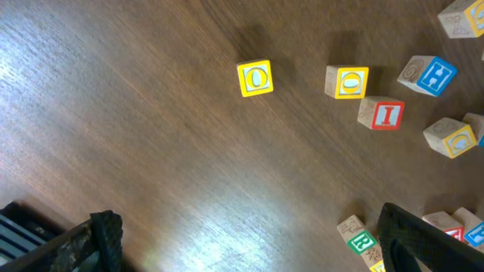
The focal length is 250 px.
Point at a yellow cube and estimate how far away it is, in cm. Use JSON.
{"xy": [254, 70], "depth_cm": 23.0}
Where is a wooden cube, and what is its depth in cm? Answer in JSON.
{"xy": [449, 135], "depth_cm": 26.3}
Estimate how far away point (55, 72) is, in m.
0.253
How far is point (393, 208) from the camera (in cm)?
8.2
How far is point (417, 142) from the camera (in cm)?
29.7
